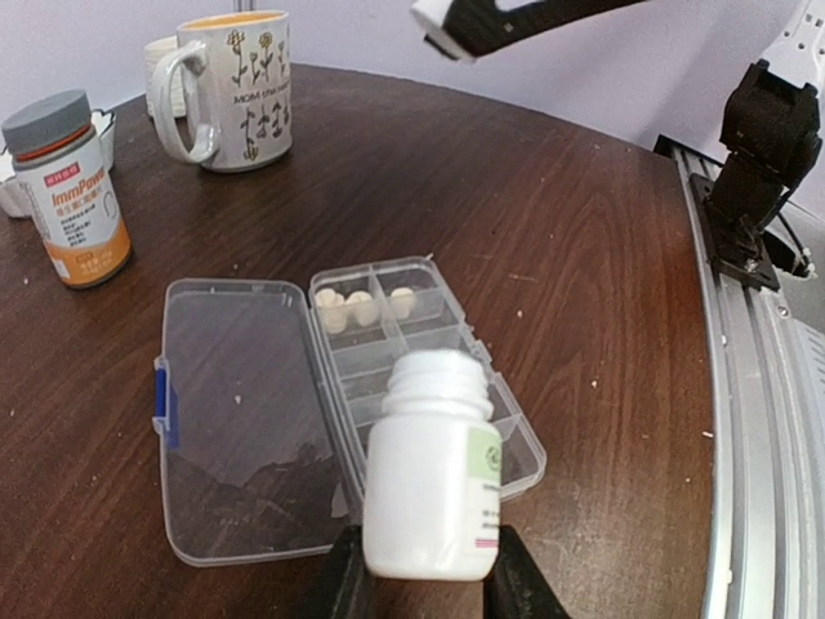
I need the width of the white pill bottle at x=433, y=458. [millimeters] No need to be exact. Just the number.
27
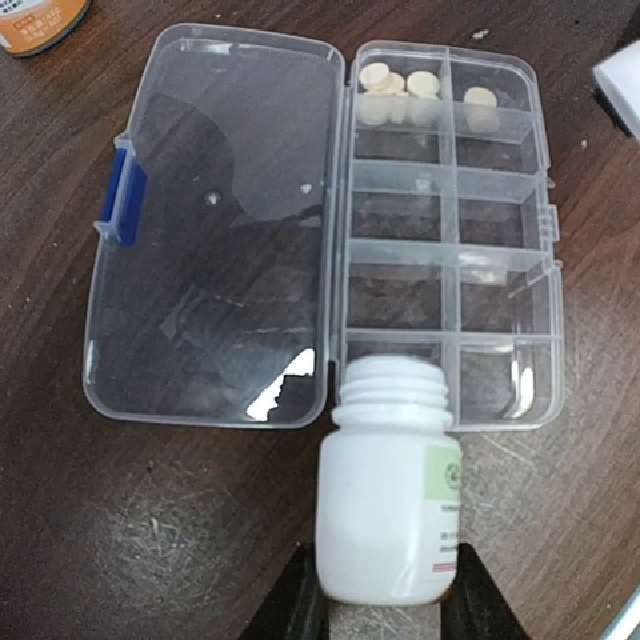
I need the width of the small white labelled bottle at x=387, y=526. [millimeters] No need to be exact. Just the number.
27
